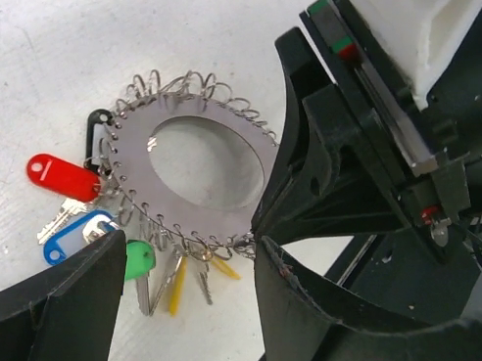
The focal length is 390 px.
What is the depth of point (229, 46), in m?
0.341
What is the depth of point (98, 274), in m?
0.113
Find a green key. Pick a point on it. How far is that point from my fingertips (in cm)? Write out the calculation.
Where the fingertips would meet: at (188, 242), depth ≈ 14.9 cm
Green key: at (141, 256), depth ≈ 25.4 cm
Ahead = object depth - fingertip depth = 25.4 - 14.9 = 10.5 cm
Right of the fingertips ≈ -3.5 cm
Down from the fingertips ≈ 2.1 cm
Straight-line distance = sqrt(ahead^2 + right^2 + down^2) = sqrt(10.5^2 + (-3.5)^2 + 2.1^2) = 11.3 cm
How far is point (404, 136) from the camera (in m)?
0.114
